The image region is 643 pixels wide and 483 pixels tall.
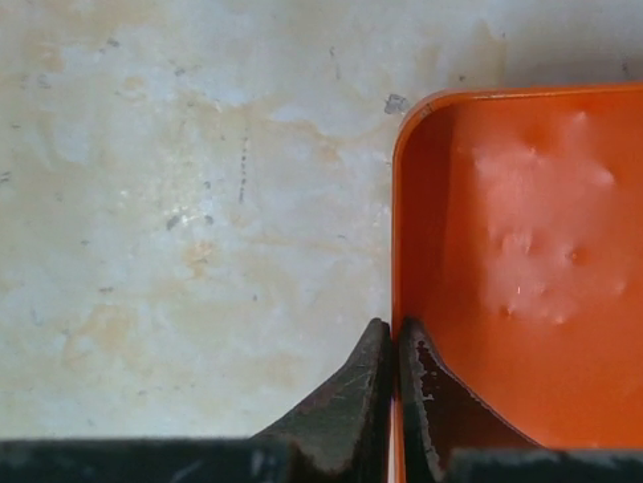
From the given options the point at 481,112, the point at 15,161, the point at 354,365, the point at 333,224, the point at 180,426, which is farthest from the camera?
the point at 180,426

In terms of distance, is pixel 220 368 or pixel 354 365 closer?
pixel 354 365

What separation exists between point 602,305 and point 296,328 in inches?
4.02

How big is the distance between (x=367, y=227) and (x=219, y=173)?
2.01 inches

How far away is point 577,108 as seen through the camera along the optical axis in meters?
0.14

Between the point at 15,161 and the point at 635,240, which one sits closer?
the point at 635,240

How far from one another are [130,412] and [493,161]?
17.1cm

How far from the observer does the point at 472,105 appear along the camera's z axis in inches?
5.77

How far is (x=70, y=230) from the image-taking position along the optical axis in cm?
21.4

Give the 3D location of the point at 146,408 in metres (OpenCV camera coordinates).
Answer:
(-0.066, 0.064, 0.232)

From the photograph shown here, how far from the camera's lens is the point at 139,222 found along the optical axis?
206 millimetres

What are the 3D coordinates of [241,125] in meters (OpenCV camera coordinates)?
(-0.024, -0.036, 0.185)

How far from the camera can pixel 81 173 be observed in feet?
0.68

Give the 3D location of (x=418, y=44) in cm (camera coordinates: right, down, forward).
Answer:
(2.8, -5.7, 16.3)

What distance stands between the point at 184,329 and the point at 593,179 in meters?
0.15

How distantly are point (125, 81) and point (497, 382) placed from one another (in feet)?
0.49

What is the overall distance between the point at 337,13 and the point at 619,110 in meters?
0.08

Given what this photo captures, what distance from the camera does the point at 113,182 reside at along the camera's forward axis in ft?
0.67

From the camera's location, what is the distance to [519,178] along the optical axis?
150mm

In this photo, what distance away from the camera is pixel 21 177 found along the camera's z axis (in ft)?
0.70

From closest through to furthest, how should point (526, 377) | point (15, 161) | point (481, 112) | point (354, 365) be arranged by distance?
point (354, 365)
point (481, 112)
point (526, 377)
point (15, 161)

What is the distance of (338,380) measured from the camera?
10.1 cm

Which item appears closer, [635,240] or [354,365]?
[354,365]
